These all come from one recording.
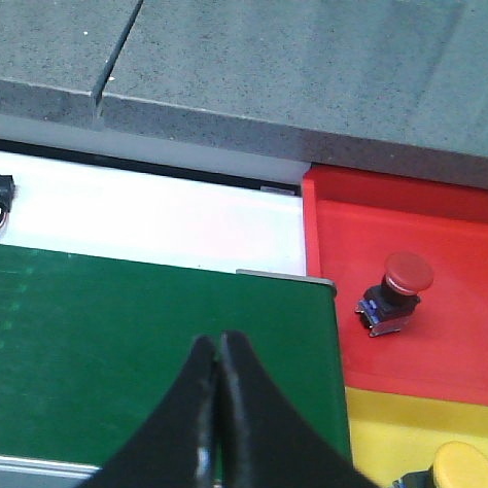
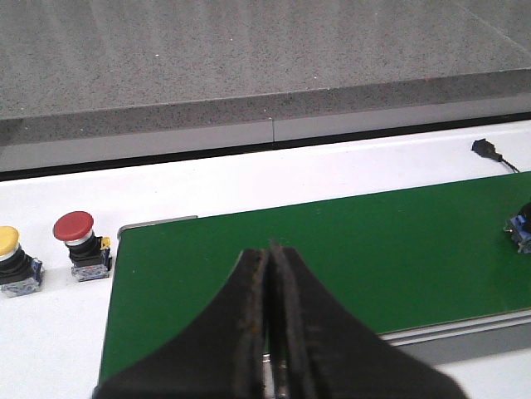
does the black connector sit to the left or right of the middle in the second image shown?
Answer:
right
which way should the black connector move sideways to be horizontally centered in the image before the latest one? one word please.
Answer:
right
